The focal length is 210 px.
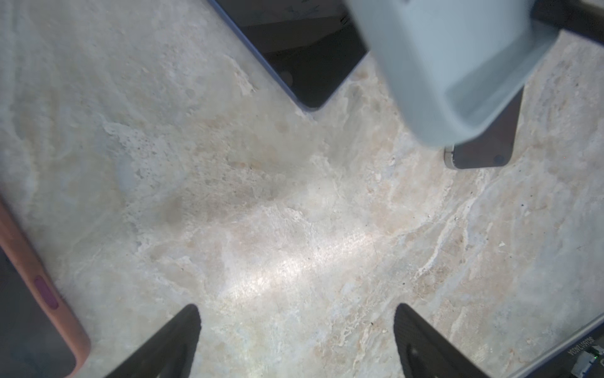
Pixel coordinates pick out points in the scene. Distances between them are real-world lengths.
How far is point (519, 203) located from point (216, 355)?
0.32 m

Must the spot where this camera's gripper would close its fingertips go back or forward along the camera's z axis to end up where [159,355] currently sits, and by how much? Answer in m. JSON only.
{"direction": "back", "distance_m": 0.027}

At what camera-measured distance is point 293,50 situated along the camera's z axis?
0.438 feet

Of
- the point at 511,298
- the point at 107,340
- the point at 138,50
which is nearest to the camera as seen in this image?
the point at 138,50

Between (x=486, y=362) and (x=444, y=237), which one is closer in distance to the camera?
(x=444, y=237)

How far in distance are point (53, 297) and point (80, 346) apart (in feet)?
0.11

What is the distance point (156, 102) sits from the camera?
12.5 centimetres

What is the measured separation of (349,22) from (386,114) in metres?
0.07

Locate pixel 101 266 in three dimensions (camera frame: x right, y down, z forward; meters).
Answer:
(-0.123, 0.042, 0.133)

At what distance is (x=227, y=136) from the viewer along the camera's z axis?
5.46 inches

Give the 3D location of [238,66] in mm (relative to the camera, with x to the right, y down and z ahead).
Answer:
(-36, -75, 134)

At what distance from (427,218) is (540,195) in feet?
0.49

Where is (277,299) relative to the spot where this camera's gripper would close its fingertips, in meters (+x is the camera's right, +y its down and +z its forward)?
(-0.014, 0.027, 0.074)

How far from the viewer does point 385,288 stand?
194 millimetres

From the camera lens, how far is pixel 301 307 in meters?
0.17

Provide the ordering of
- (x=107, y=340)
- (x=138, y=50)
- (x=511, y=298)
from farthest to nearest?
(x=511, y=298)
(x=107, y=340)
(x=138, y=50)

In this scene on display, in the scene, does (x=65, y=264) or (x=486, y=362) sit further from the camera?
(x=486, y=362)

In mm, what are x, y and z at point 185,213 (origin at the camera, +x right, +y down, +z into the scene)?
(-74, 12, 140)

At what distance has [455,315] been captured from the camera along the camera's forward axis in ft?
0.74

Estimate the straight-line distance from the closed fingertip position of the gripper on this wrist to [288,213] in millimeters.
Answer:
74

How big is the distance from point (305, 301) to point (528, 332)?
0.31 meters

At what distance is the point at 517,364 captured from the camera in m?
0.27

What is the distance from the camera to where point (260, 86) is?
139 mm

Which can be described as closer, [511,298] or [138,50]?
[138,50]

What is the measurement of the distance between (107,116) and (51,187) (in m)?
0.05

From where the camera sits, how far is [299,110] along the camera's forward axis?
0.15 meters

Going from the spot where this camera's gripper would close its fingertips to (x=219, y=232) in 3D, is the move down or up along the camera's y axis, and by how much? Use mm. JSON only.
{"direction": "up", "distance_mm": 26}
